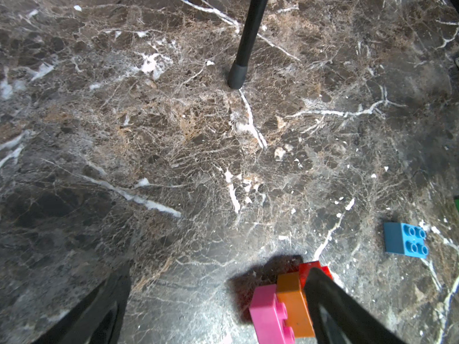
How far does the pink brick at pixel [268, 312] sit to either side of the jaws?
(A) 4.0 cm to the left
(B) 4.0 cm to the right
(B) 4.0 cm to the right
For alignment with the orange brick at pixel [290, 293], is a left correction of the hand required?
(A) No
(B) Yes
(A) No
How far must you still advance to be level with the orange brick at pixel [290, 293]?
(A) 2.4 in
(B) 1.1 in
(B) 1.1 in
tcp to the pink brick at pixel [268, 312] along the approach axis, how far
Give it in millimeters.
17 mm
